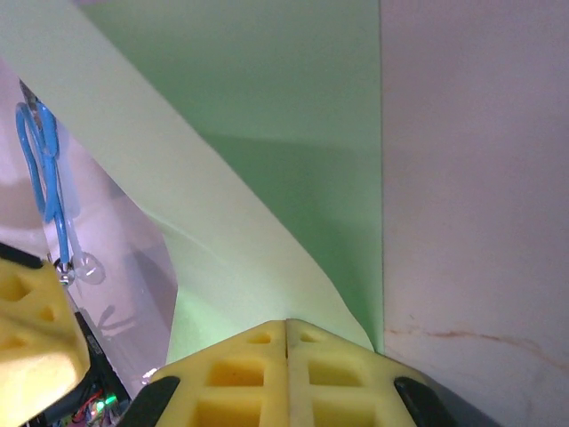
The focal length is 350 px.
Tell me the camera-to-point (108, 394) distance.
39.2 cm
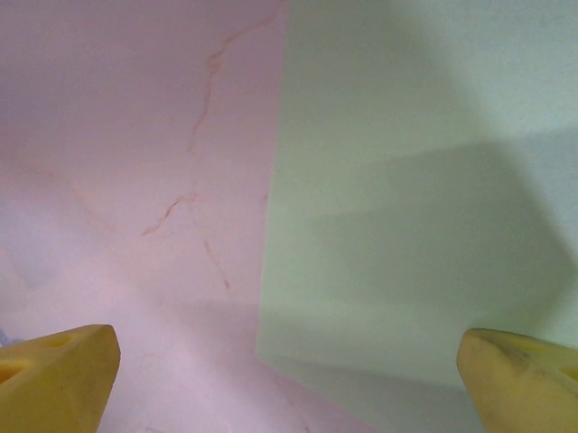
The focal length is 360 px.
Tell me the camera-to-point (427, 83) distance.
6.9 cm
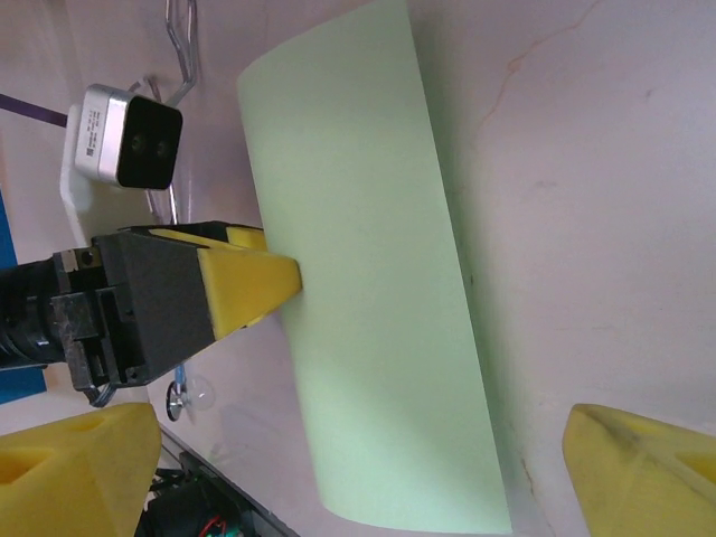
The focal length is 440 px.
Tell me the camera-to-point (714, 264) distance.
10.9 cm
